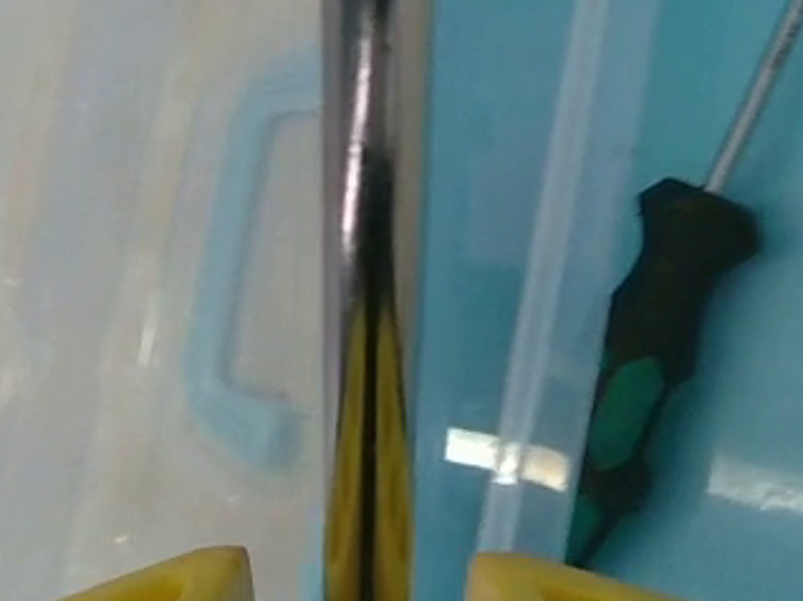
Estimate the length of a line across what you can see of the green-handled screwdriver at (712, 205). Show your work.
Physical span ≈ 2.2 cm
Edges: (653, 187), (756, 219)
Span in the image = sqrt((756 - 653)^2 + (219 - 187)^2) = 108 px
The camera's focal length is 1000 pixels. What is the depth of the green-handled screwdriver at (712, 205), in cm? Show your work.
Depth = focal length * physical span / span in the image = 1000 * 2.2 / 108 = 20.4 cm
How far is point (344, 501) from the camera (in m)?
0.06
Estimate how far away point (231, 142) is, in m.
0.35
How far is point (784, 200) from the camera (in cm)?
21.6
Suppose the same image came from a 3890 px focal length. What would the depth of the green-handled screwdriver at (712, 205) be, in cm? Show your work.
Depth = focal length * physical span / span in the image = 3890 * 2.2 / 108 = 79.2 cm
